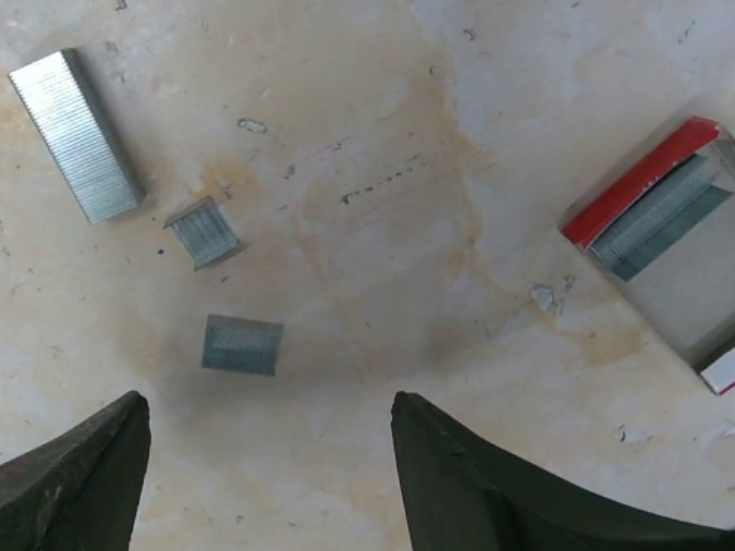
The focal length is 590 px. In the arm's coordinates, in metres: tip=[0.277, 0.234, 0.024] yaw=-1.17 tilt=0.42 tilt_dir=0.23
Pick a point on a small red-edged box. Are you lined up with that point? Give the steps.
Small red-edged box: at (675, 234)
Spot straight below the gripper: (271, 378)
Gap right in the picture ≈ 0.095 m
Gap up in the picture ≈ 0.043 m
Picture right, in the arm's axes = (cos(yaw), sin(yaw)) = (cos(-1.17), sin(-1.17)) = (0.390, -0.921)
Picture up, in the arm's axes = (-sin(yaw), cos(yaw)) = (0.921, 0.390)
Move = gap right × picture right + gap up × picture up = 0.095 × (0.390, -0.921) + 0.043 × (0.921, 0.390) = (0.077, -0.071) m
New position = tip + move = (0.277, 0.234) + (0.077, -0.071) = (0.354, 0.163) m
Distance to move = √(0.077² + (-0.071)²) = 0.105 m
Lined up (within 0.02 m)? 0.105 ≥ 0.02, so no
